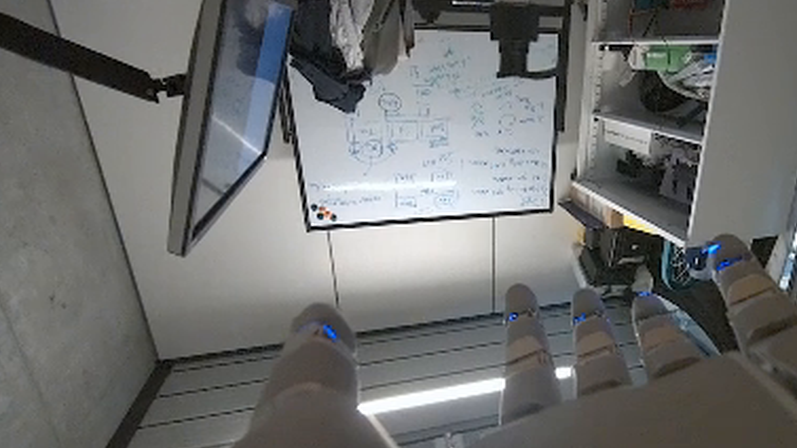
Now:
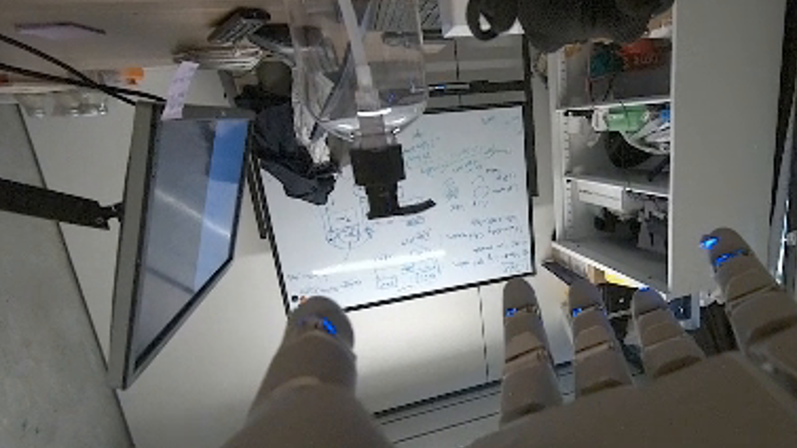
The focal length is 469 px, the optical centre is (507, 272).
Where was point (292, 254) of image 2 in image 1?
[314, 163]
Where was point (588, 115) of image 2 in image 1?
[626, 50]
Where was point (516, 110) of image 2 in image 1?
[552, 38]
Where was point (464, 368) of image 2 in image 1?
[472, 296]
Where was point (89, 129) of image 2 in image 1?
[120, 5]
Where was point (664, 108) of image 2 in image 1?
[710, 50]
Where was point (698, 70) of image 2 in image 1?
[750, 15]
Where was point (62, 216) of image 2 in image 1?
[116, 83]
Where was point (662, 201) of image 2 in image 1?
[693, 148]
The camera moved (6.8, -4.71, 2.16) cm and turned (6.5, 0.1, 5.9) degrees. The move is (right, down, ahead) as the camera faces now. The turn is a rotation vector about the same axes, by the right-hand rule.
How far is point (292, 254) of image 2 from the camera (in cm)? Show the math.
In image 1: (314, 163)
Lens distortion: small, but non-square pixels can throw off triangulation
Depth ≈ 202.7 cm
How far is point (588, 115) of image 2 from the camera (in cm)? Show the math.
In image 1: (626, 50)
Lens distortion: small, but non-square pixels can throw off triangulation
Depth ≈ 218.6 cm
